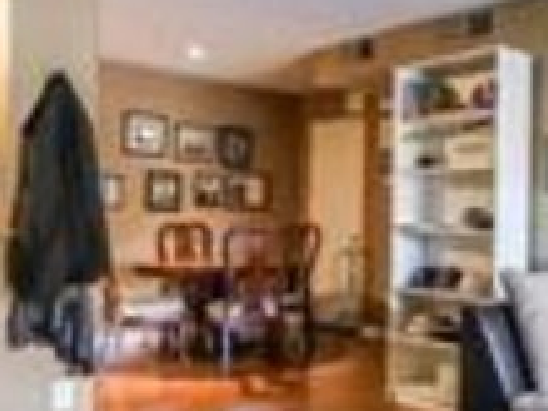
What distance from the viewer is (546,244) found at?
4532 mm

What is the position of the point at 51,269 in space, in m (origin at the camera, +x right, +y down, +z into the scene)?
(-0.82, 0.24, 3.42)

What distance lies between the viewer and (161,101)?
7.79 meters

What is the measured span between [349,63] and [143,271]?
2170 millimetres

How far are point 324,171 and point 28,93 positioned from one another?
198 inches

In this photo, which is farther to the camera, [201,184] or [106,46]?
[201,184]

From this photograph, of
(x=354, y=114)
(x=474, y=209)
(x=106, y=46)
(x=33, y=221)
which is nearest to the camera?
(x=33, y=221)

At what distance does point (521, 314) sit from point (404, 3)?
238 centimetres

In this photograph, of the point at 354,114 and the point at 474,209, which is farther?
the point at 354,114

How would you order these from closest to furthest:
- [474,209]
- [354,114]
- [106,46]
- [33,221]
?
[33,221] < [474,209] < [106,46] < [354,114]

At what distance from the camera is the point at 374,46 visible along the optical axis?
603 centimetres

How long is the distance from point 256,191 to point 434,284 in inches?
138

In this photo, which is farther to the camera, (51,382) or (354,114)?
(354,114)

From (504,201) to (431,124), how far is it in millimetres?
864

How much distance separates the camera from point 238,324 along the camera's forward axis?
6221 mm

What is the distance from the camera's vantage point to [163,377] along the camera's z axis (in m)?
5.63

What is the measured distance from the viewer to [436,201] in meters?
5.23

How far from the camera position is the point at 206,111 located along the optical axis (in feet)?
26.4

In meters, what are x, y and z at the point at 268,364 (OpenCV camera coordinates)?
(-0.01, 1.11, 6.00)

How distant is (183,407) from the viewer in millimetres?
4811

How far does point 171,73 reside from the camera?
25.6 feet

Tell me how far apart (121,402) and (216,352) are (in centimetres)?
144

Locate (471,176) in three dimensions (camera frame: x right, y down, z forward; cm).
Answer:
(118, -17, 490)
